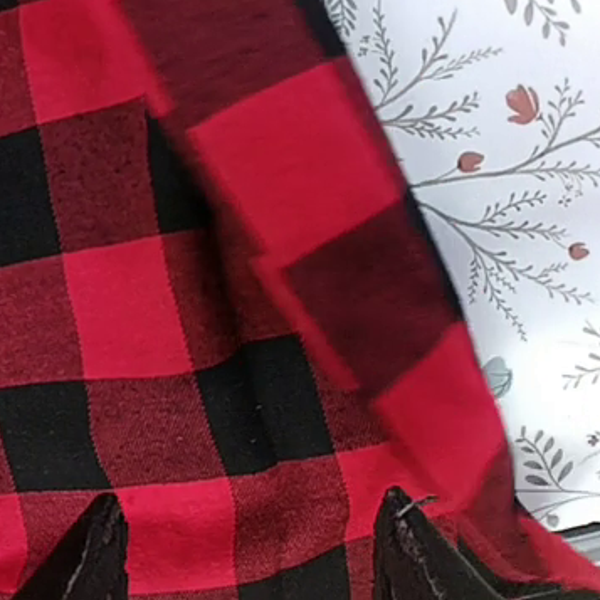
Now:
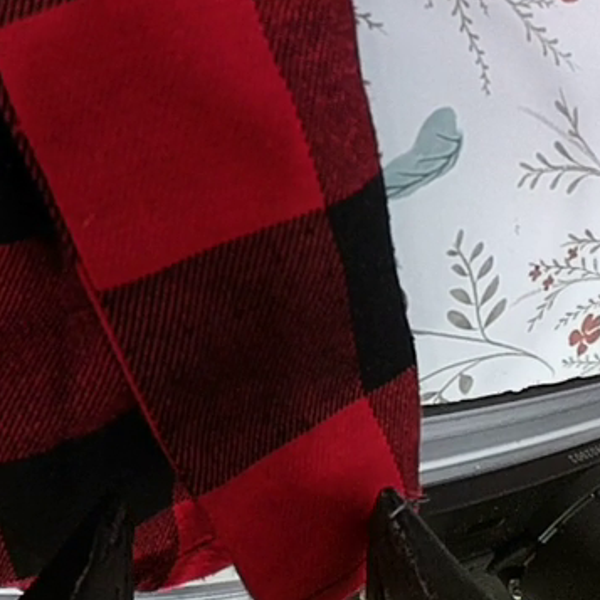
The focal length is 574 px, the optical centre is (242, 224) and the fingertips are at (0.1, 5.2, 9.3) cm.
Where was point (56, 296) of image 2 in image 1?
[277, 501]
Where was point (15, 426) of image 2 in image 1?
[255, 565]
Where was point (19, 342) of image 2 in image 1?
[257, 524]
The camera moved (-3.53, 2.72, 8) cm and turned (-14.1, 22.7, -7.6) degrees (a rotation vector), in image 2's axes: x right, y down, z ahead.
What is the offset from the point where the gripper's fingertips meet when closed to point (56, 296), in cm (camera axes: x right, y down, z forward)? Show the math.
Same point in image 1: (277, 501)
Lens distortion: too large to triangulate
Depth ≈ 8.8 cm
Right of the camera ≈ -3.0 cm
Down from the camera ≈ 1.2 cm
From the fingertips = (right, down, depth) - fingertips = (-3.0, 1.2, 8.8) - (0.1, 5.2, 9.3) = (-3.1, -4.0, -0.5) cm
Between the fingers? no
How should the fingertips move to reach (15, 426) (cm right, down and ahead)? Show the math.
Same point in image 1: (255, 565)
Lens distortion: too large to triangulate
Depth ≈ 8.3 cm
Right of the camera ≈ -3.6 cm
Down from the camera ≈ 3.2 cm
From the fingertips = (right, down, depth) - fingertips = (-3.6, 3.2, 8.3) - (0.1, 5.2, 9.3) = (-3.7, -2.0, -1.0) cm
Between the fingers? no
